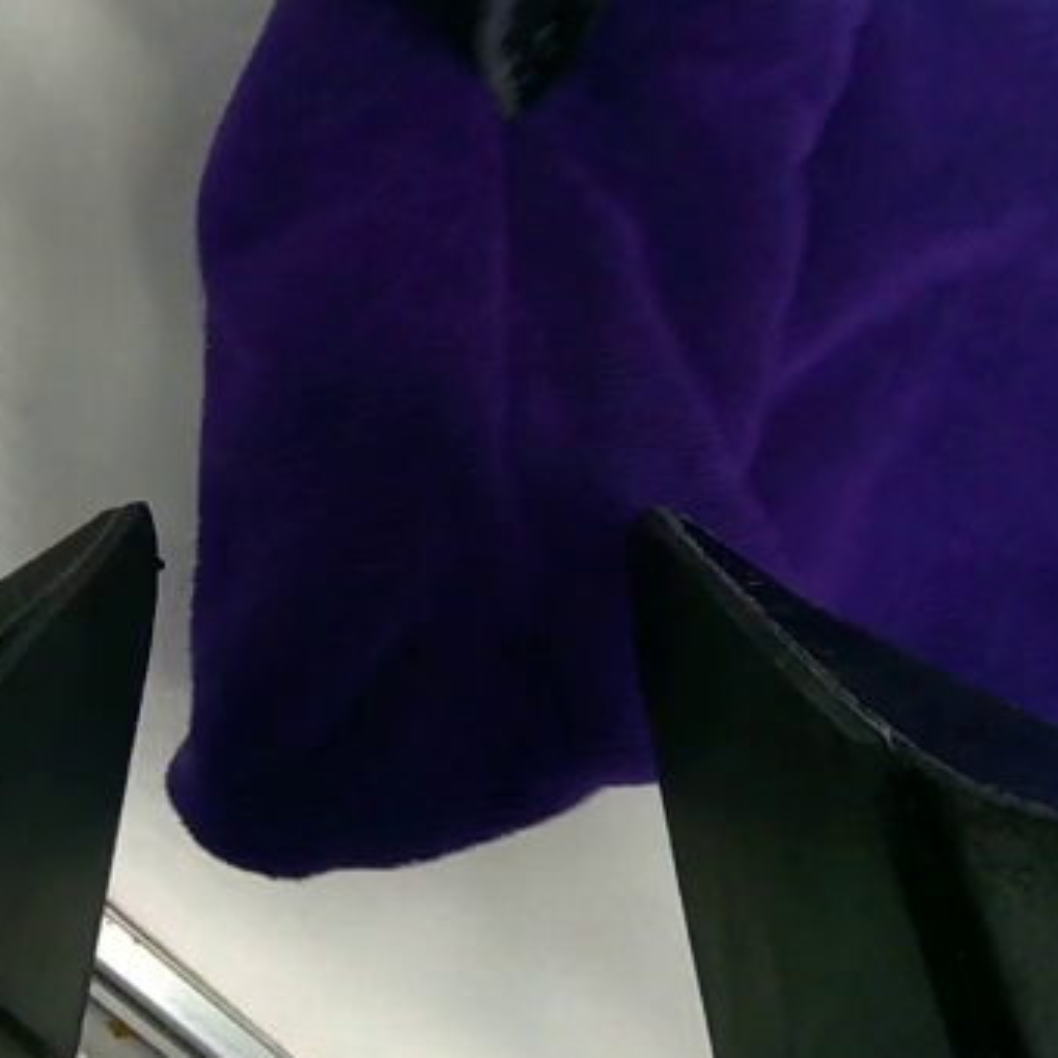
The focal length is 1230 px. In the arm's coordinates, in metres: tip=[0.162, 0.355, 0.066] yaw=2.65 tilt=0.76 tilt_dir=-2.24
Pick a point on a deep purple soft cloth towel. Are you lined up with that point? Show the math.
Deep purple soft cloth towel: pixel (869, 266)
Where the gripper would land, going straight down: (379, 522)
Gap right in the image ≈ 0.082 m
Gap up in the image ≈ 0.031 m
Image right, in the arm's axes = (cos(yaw), sin(yaw)) = (cos(2.65), sin(2.65)) = (-0.882, 0.472)
Image up, in the arm's axes = (-sin(yaw), cos(yaw)) = (-0.472, -0.882)
Move = gap right × image right + gap up × image up = 0.082 × (-0.882, 0.472) + 0.031 × (-0.472, -0.882) = (-0.087, 0.011) m
Goal = tip + move = (0.162, 0.355) + (-0.087, 0.011) = (0.075, 0.366) m
Distance to move = √((-0.087)² + 0.011²) = 0.088 m
Lined up (within 0.02 m)? 0.088 ≥ 0.02, so no
